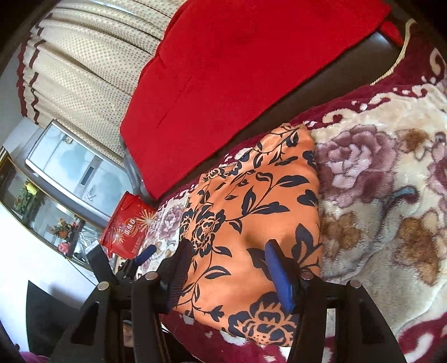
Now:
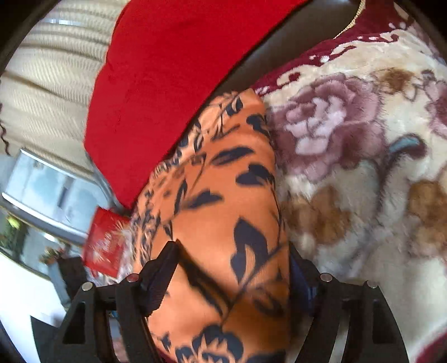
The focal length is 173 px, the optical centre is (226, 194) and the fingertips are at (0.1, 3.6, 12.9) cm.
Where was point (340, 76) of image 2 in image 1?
[373, 128]
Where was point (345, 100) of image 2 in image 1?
[373, 151]
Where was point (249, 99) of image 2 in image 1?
[304, 135]
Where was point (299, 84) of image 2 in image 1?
[340, 126]
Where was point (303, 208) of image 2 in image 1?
[332, 223]
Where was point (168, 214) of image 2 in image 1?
[235, 213]
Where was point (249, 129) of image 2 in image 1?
[304, 162]
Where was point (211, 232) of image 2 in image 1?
[279, 230]
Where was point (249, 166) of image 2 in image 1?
[305, 191]
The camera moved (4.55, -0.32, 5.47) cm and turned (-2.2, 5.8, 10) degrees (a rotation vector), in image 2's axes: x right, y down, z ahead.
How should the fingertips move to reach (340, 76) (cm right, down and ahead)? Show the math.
Match in image 1: (373, 128)
Lens distortion: too large to triangulate
Depth by eye ≈ 12.6 cm
Right of the camera ≈ 12.8 cm
Down from the camera ≈ -13.2 cm
From the fingertips = (right, down, depth) − fingertips = (12.8, -13.2, 12.6) − (0.1, 3.6, 12.9) = (12.7, -16.8, -0.3) cm
Between the fingers? no
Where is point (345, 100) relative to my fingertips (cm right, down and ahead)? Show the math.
Match in image 1: (373, 151)
Lens distortion: too large to triangulate
Depth by eye ≈ 11.4 cm
Right of the camera ≈ 11.1 cm
Down from the camera ≈ -8.8 cm
From the fingertips = (right, down, depth) − fingertips = (11.1, -8.8, 11.4) − (0.1, 3.6, 12.9) = (11.0, -12.4, -1.5) cm
Between the fingers? no
